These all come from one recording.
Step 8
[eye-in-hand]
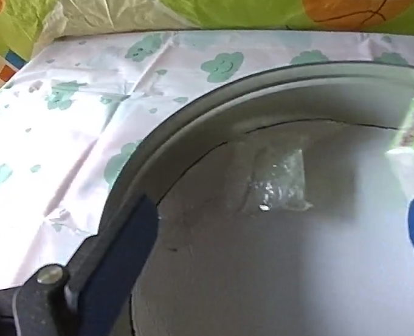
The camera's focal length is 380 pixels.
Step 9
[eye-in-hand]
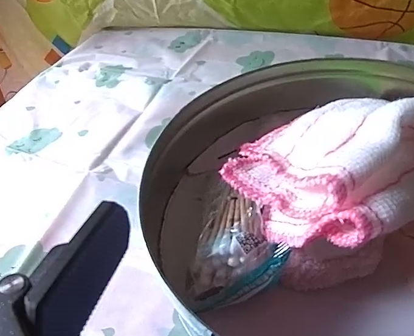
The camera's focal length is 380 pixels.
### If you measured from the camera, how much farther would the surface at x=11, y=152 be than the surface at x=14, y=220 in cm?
6.8 centimeters

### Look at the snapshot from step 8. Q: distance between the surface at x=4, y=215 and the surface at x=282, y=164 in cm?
22.2 centimeters

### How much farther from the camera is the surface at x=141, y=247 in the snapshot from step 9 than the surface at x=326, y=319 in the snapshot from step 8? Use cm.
7.4 centimeters

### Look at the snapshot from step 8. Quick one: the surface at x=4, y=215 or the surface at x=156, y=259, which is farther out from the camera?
the surface at x=4, y=215

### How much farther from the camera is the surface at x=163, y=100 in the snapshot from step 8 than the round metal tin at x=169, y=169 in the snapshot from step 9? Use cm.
10.0 centimeters

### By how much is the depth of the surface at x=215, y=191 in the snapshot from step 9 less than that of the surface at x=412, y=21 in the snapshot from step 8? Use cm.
9.7 centimeters

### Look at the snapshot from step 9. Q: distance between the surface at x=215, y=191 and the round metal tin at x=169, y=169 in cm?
3.9 centimeters

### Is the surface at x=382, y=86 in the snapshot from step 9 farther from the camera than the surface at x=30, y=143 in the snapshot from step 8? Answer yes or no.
no

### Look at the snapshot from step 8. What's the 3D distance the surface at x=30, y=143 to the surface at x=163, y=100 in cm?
14.1 centimeters

